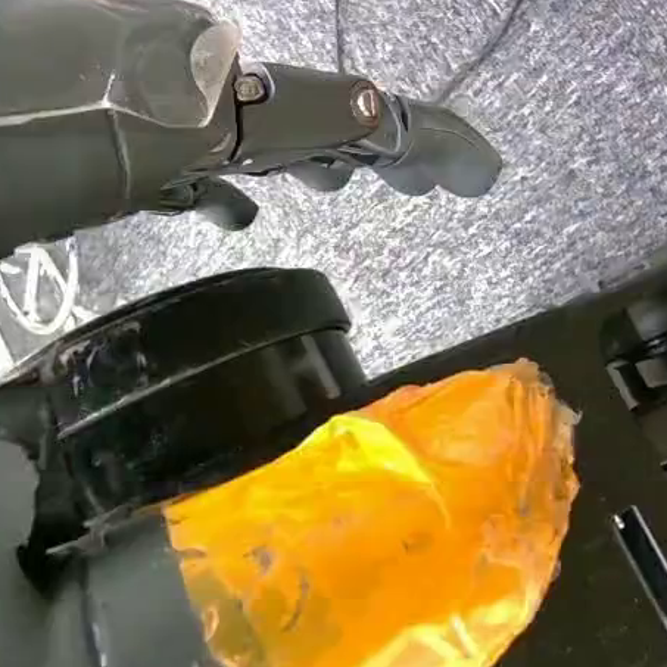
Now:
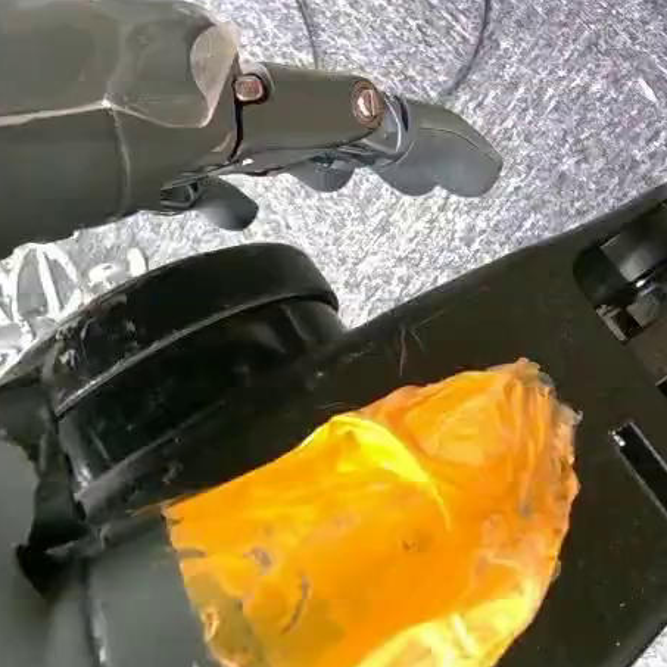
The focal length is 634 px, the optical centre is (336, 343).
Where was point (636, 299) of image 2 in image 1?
[648, 356]
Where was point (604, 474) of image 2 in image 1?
[601, 558]
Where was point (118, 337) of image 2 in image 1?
[127, 369]
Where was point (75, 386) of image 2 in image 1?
[77, 415]
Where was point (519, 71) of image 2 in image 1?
[545, 57]
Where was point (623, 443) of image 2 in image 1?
[623, 526]
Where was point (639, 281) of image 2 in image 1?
[654, 341]
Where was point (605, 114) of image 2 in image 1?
[626, 117]
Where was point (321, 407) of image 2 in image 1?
hidden
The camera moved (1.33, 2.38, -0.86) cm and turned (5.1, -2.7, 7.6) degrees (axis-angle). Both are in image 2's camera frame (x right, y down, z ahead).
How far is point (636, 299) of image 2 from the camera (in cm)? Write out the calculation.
In image 1: (648, 356)
Lens distortion: small
Without the rotation = (648, 356) rotated by (-5.1, 2.7, -7.6) degrees = (690, 369)
Parallax in y = 369 - 299 = 70 px
Pixels from centre = 369 - 343 = 26 px
Depth = (focal length · move down - pixels from centre · move ahead) / parallax = (634 · 2.38 - 26 · (-0.86)) / 70 = (1508.92 - (-22.36)) / 70 = 1531.28 / 70 = 21.9 cm
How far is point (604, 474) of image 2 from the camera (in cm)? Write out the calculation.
In image 1: (601, 558)
Lens distortion: small
Without the rotation = (601, 558) rotated by (-5.1, 2.7, -7.6) degrees = (678, 587)
Parallax in y = 587 - 474 = 113 px
Pixels from centre = 587 - 343 = 244 px
Depth = (focal length · move down - pixels from centre · move ahead) / parallax = (634 · 2.38 - 244 · (-0.86)) / 113 = (1508.92 - (-209.84)) / 113 = 1718.76 / 113 = 15.2 cm
